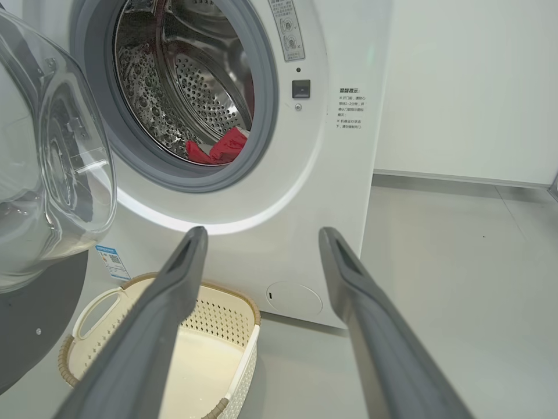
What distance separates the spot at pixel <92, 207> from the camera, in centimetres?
The depth is 29.2 cm.
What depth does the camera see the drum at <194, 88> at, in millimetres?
Its depth is about 788 mm.
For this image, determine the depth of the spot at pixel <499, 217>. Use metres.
About 0.889 m.
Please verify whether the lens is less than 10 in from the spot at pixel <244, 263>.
No.
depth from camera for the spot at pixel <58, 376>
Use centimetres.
Approximately 48.0 cm.
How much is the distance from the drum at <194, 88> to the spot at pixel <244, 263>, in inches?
21.2 in or so.
